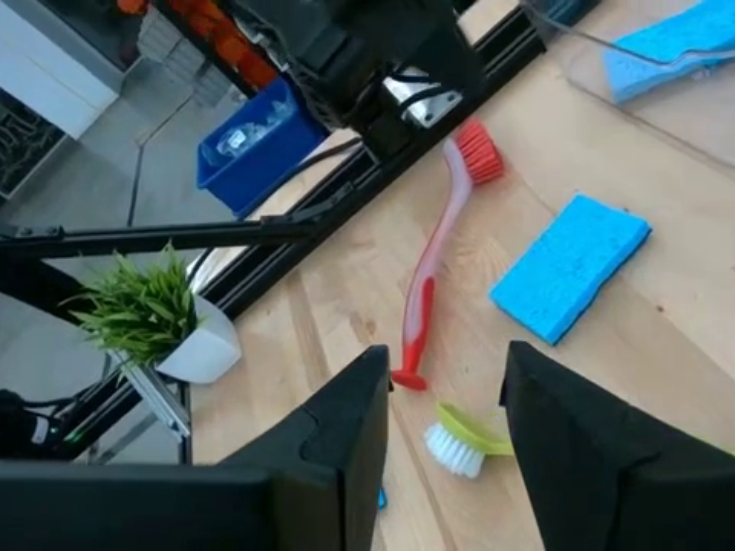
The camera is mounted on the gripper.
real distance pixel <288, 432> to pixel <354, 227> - 48 cm.
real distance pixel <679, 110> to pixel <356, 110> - 28 cm.
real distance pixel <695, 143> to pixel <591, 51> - 16 cm.
